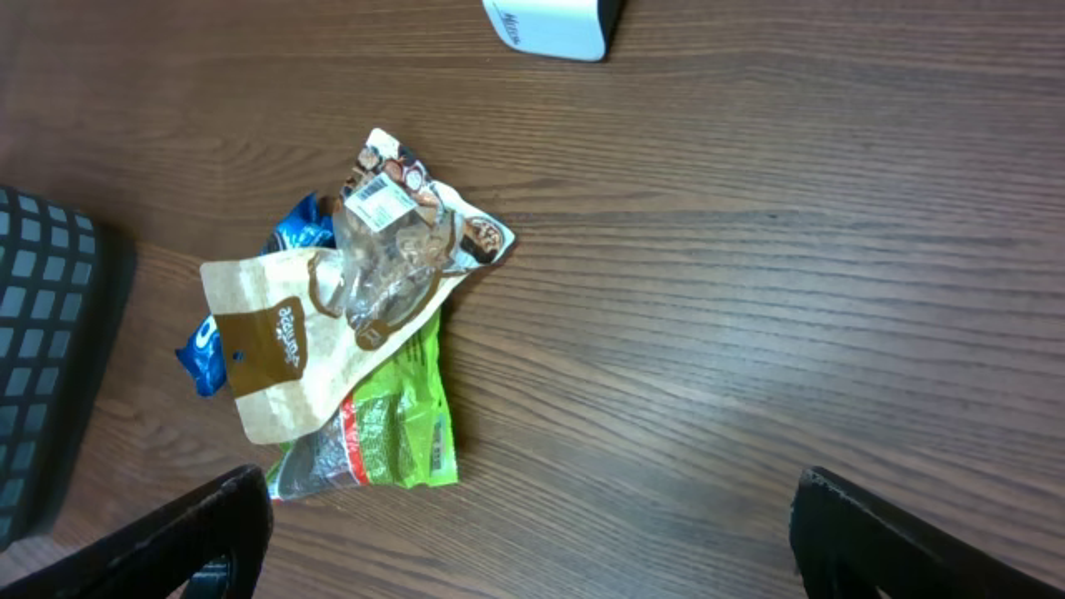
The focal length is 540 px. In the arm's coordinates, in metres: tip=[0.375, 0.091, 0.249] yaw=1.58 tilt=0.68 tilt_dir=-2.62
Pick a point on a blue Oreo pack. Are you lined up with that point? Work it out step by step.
Blue Oreo pack: at (305, 227)
Spot straight below the gripper: (682, 415)
Error right in the picture ≈ -0.288 m
Error up in the picture ≈ 0.142 m
Picture right, in the arm's axes = (cos(yaw), sin(yaw)) = (cos(1.58), sin(1.58)) = (-0.009, 1.000)
Picture up, in the arm's axes = (-sin(yaw), cos(yaw)) = (-1.000, -0.009)
Move = error right × picture right + error up × picture up = -0.288 × (-0.009, 1.000) + 0.142 × (-1.000, -0.009) = (-0.139, -0.289) m
Goal = tip + move = (0.375, 0.091) + (-0.139, -0.289) = (0.236, -0.198) m
Length of the move = √((-0.139)² + (-0.289)²) = 0.321 m
Lined up (within 0.02 m)? 0.321 ≥ 0.02, so no
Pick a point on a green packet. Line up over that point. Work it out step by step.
Green packet: at (383, 443)
Spot straight below the gripper: (682, 415)
Error right in the picture ≈ -0.198 m
Error up in the picture ≈ -0.023 m
Picture right, in the arm's axes = (cos(yaw), sin(yaw)) = (cos(1.58), sin(1.58)) = (-0.009, 1.000)
Picture up, in the arm's axes = (-sin(yaw), cos(yaw)) = (-1.000, -0.009)
Move = error right × picture right + error up × picture up = -0.198 × (-0.009, 1.000) + (-0.023) × (-1.000, -0.009) = (0.025, -0.198) m
Goal = tip + move = (0.375, 0.091) + (0.025, -0.198) = (0.400, -0.107) m
Length of the move = √(0.025² + (-0.198)²) = 0.200 m
Lined up already (within 0.02 m)? 0.200 ≥ 0.02, so no
